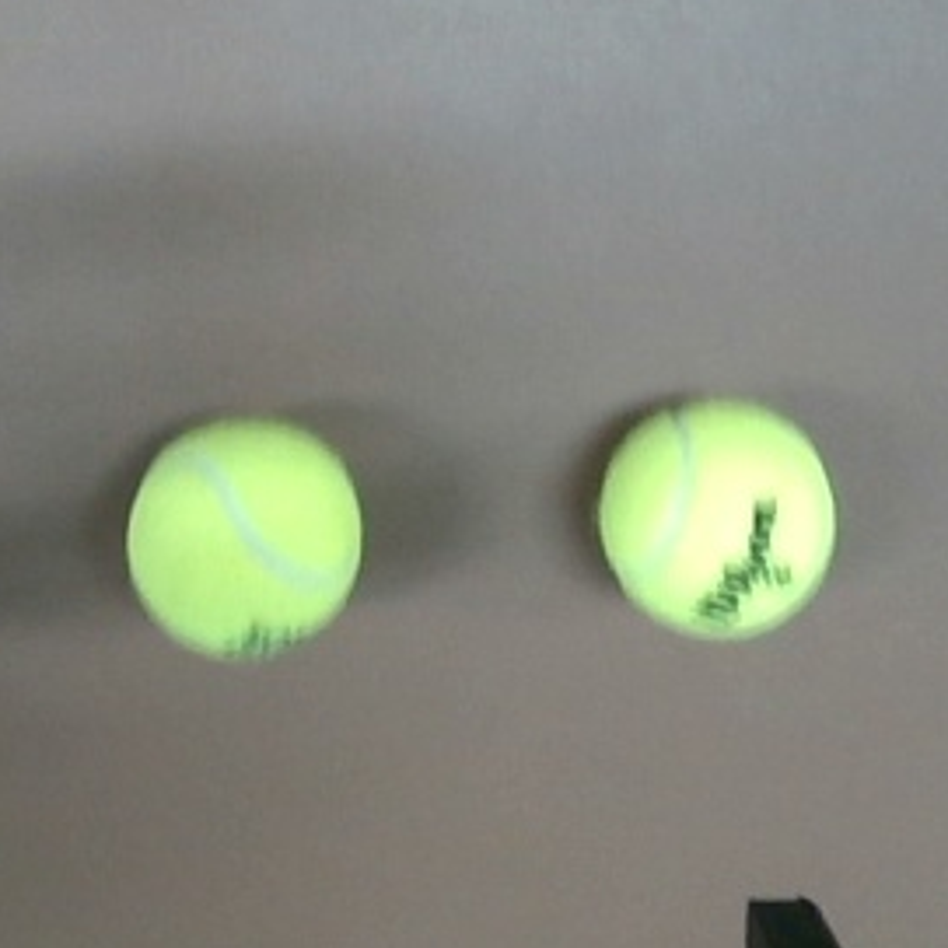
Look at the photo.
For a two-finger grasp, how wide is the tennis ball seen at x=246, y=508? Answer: 6.4 cm
